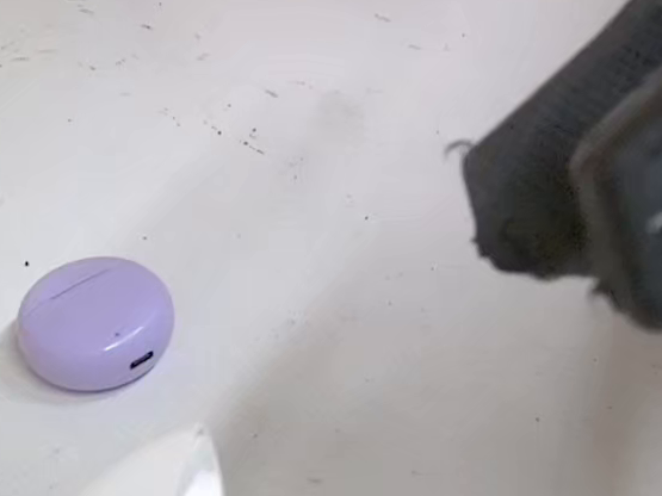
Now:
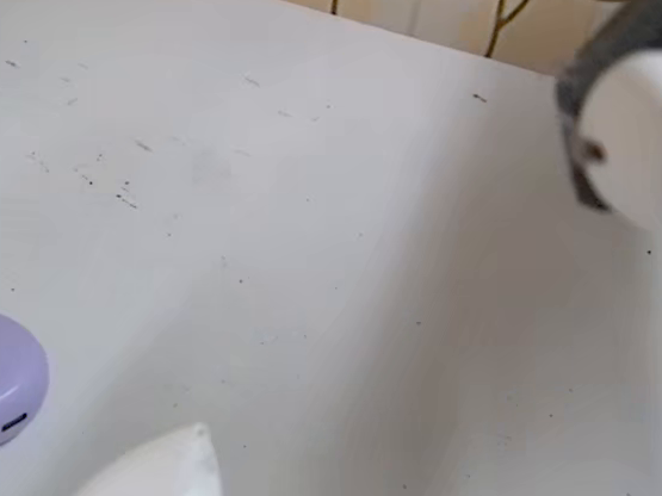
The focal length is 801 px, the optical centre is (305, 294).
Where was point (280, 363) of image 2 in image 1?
[407, 296]
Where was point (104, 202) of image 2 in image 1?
[232, 149]
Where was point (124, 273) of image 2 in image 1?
[251, 217]
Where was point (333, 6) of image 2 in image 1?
out of view
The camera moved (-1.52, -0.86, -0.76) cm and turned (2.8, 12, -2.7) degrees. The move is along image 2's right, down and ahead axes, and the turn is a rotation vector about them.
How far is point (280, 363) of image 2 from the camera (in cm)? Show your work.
Match in image 1: (407, 296)
Lens distortion: small
Without the rotation = (407, 296) rotated by (-2.8, -12, 2.7) degrees = (237, 336)
Parallax in x = 237 − 280 = -43 px
Pixels from centre = 237 − 305 = -68 px
Depth = (focal length × move right − pixels from centre × move ahead) ÷ parallax = (801 × (-1.52) − (-68) × (-0.76)) ÷ (-43) = (-1217.52 − 51.68) ÷ (-43) = -1269.2 ÷ (-43) = 29.5 cm
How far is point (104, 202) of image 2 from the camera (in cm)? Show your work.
Match in image 1: (232, 149)
Lens distortion: small, but non-square pixels can throw off triangulation
Estimated depth ≈ 36.2 cm
